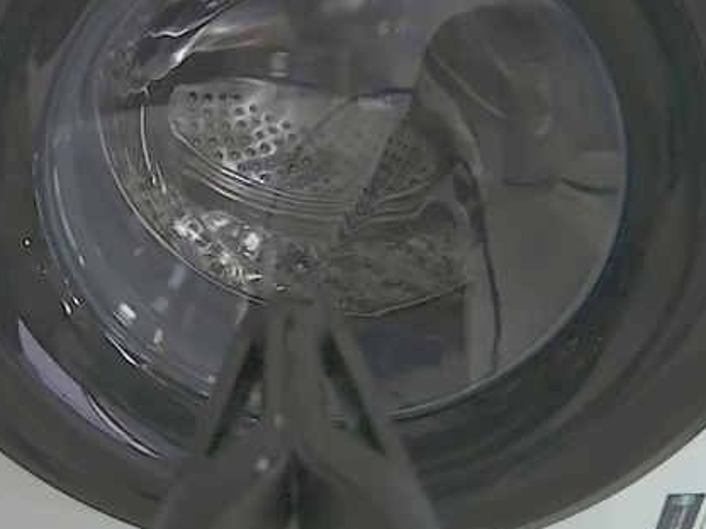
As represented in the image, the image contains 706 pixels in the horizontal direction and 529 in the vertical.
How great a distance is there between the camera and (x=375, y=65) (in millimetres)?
464

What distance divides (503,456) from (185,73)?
301 millimetres

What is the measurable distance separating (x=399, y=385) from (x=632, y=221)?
18.0 centimetres

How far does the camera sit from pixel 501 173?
18.93 inches

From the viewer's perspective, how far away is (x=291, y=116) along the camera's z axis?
0.485 metres

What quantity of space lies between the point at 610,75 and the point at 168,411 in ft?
1.093

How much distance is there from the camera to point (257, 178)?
50.6 cm

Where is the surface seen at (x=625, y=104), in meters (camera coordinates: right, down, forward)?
(0.135, -0.081, 0.428)

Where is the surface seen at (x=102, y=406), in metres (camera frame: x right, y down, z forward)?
(-0.161, 0.090, 0.527)

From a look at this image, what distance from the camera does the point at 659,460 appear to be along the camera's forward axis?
512mm

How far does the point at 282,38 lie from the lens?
1.499 ft

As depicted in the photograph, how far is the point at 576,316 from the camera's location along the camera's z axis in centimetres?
48.9

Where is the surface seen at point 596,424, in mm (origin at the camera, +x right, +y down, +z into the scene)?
(144, 95, 508)

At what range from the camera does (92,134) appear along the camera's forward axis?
1.541ft

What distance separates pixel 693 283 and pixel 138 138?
0.321 meters

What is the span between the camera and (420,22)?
0.443 m

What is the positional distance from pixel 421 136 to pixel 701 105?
0.482ft
